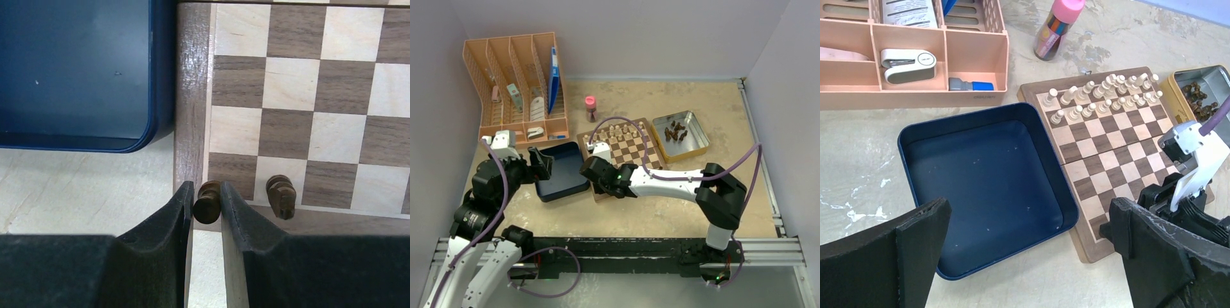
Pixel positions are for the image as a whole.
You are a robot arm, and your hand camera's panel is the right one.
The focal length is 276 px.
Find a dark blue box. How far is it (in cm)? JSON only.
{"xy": [989, 173], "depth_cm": 39.2}
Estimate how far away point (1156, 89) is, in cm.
54.2
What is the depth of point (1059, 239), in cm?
39.7
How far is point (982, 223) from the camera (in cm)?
36.5
